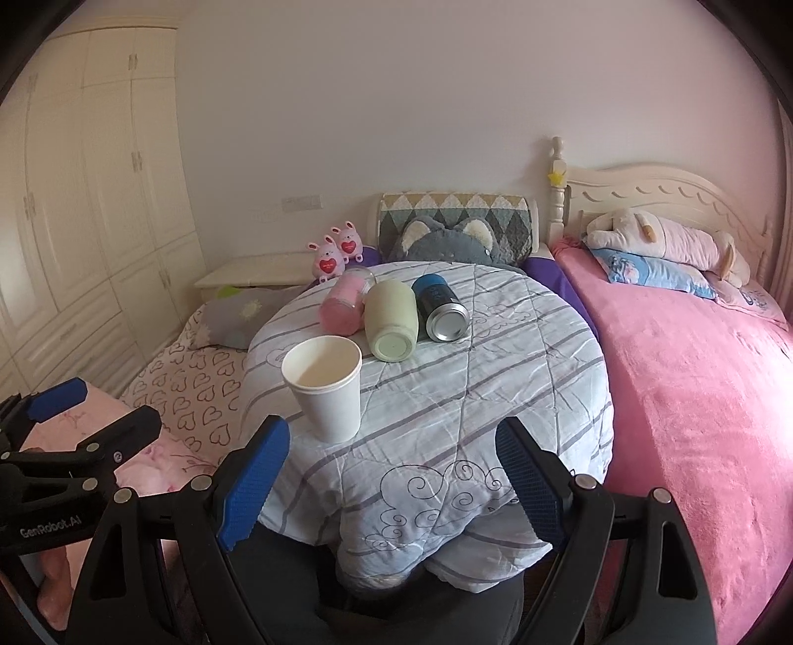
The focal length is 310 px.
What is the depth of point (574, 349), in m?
0.386
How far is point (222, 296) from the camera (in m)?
1.364
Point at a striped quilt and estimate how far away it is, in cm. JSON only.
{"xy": [420, 489], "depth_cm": 26.1}
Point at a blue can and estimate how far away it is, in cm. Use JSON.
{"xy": [447, 321], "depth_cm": 41.5}
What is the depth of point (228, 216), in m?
1.690
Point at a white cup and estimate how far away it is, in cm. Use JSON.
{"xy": [320, 370], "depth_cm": 28.3}
